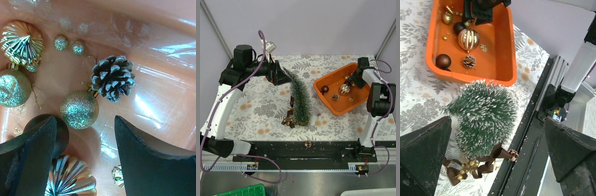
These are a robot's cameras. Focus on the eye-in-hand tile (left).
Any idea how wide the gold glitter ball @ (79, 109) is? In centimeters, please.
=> ~3.5 centimetres
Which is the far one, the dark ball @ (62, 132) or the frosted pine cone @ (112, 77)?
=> The dark ball
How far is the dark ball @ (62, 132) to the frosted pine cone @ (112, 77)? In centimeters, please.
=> ~7.1 centimetres
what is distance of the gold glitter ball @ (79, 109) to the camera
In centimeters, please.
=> ~13.6 centimetres
